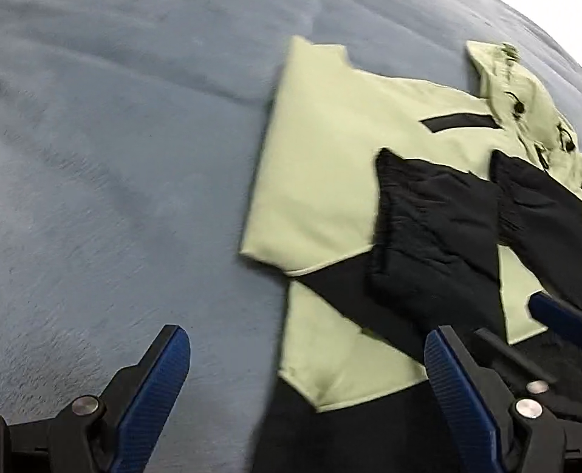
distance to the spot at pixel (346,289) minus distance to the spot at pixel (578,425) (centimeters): 13.6
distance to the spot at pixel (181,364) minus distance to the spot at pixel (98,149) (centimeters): -9.8
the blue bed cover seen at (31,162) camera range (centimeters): 18.5
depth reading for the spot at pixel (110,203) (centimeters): 18.9
